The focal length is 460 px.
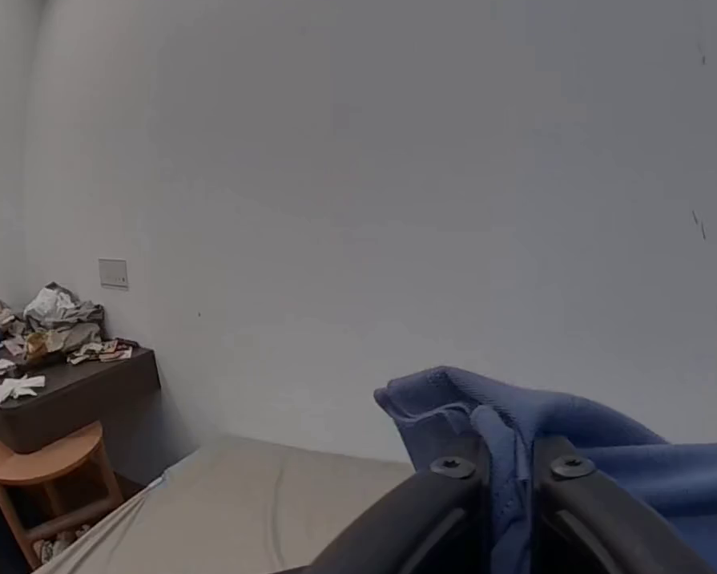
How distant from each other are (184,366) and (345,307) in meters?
0.666

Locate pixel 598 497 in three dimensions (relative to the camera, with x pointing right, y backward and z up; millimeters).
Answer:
(41, -71, -41)

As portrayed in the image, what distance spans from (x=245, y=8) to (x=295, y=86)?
326 millimetres

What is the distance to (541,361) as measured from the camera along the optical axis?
0.983m

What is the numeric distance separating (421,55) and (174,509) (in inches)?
49.33

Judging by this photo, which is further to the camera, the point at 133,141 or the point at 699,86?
the point at 133,141

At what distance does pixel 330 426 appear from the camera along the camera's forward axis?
49.84 inches

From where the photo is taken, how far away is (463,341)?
1.051 meters

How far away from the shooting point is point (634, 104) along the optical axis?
2.581 ft

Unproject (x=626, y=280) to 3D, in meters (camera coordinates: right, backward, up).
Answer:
(0.574, -0.866, 0.004)

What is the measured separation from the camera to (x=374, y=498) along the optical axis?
1062 millimetres

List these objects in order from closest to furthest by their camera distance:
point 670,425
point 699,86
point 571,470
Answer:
1. point 571,470
2. point 699,86
3. point 670,425

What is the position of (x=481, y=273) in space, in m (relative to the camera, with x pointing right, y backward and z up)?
(0.274, -1.001, 0.028)

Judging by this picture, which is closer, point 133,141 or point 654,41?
point 654,41

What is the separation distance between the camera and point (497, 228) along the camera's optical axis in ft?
3.170

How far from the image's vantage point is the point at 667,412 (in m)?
0.879

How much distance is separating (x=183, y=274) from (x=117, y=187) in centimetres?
42.8

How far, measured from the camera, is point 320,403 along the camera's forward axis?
126.1cm

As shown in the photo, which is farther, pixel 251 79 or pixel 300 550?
pixel 251 79

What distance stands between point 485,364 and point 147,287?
3.660 ft

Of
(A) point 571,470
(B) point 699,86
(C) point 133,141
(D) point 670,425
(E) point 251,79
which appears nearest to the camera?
(A) point 571,470

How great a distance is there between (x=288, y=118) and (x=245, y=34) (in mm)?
309

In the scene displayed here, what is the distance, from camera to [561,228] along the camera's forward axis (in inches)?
35.66
